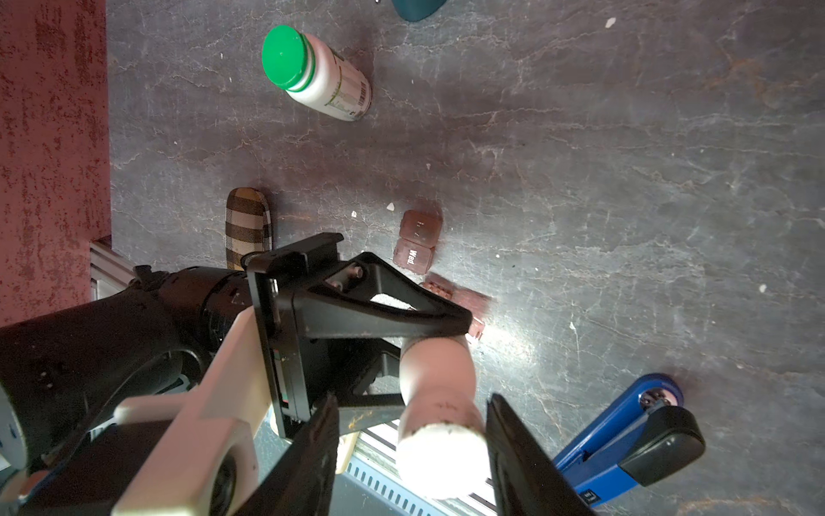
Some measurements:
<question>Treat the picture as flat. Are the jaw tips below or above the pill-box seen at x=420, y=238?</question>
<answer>Below.</answer>
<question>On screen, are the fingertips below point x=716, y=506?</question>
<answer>No.</answer>
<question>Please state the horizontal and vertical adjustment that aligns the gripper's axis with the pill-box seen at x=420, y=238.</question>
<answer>Right by 1.5 centimeters; down by 3.6 centimeters.</answer>
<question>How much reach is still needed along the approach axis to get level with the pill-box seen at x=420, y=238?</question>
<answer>21.0 centimeters.</answer>
